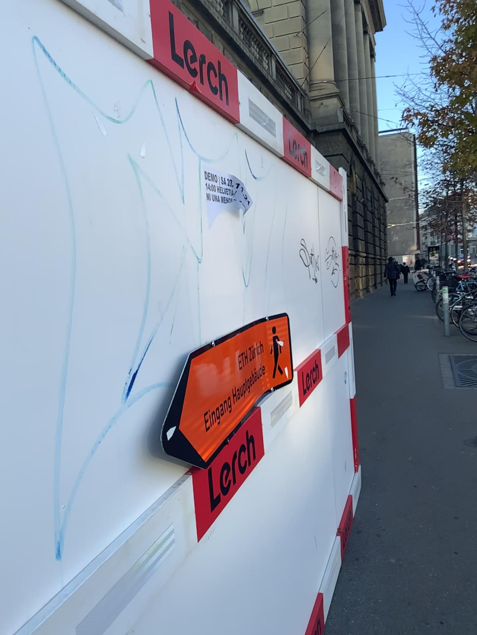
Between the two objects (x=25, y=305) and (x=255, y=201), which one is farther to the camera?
(x=255, y=201)

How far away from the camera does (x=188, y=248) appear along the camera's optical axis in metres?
1.17

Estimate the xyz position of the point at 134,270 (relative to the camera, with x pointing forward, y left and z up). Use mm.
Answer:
(944, 184, 72)

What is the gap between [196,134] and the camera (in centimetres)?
123

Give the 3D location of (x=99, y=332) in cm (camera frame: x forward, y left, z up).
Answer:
(84, 22, -3)

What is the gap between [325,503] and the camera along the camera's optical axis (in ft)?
8.11

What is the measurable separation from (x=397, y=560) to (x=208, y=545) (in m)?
1.86

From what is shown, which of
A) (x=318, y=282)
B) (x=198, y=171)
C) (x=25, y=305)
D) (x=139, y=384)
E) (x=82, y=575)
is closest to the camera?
(x=25, y=305)

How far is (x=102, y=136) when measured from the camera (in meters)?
0.87

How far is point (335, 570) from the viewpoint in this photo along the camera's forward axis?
8.46ft

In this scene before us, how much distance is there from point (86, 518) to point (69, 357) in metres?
0.25

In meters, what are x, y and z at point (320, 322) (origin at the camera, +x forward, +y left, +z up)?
(2.56, -0.40, -0.06)

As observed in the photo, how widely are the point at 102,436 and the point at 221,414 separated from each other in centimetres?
47

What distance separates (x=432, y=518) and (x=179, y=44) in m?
2.93

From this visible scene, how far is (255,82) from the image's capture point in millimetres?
1767

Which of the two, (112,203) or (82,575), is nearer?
(82,575)

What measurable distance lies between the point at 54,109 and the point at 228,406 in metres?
0.81

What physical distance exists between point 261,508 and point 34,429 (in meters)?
1.02

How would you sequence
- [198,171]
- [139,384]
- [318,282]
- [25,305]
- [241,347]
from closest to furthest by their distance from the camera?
[25,305] → [139,384] → [198,171] → [241,347] → [318,282]

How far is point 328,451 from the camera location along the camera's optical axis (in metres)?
2.59

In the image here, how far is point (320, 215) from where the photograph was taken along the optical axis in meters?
2.62

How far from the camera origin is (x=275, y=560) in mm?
1678

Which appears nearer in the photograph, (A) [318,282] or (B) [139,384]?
(B) [139,384]
